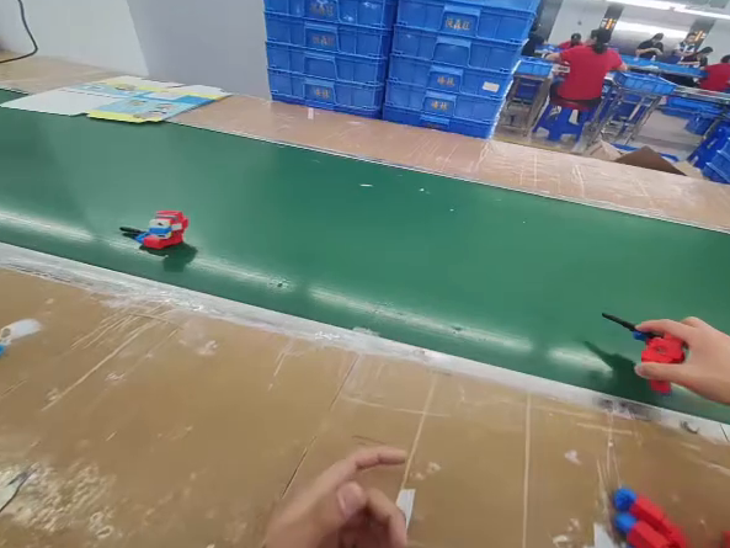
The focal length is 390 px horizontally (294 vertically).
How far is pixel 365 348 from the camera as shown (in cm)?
51.3

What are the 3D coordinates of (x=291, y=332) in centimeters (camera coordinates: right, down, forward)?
(-8.5, 8.9, 52.6)

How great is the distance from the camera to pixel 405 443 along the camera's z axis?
43.0 cm

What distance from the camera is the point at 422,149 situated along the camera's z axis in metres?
1.013

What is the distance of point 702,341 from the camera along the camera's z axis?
393 mm

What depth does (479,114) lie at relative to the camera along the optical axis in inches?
46.46

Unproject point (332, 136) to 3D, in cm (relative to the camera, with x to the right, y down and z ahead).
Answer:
(-9.5, -52.9, 107.3)

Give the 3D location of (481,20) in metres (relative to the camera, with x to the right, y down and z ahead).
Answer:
(0.332, -0.976, 0.921)

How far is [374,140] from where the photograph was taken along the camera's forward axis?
1.062 m

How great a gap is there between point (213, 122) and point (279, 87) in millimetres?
375

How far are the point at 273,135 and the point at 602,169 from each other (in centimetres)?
98.5

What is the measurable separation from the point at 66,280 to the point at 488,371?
1.859 feet

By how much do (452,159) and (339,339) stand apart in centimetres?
72.6

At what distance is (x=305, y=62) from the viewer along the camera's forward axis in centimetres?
119.0

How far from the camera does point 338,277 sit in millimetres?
1583

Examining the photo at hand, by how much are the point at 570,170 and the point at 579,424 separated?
0.893 metres

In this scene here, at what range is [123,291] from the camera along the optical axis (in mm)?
583

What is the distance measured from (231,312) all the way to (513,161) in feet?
2.876
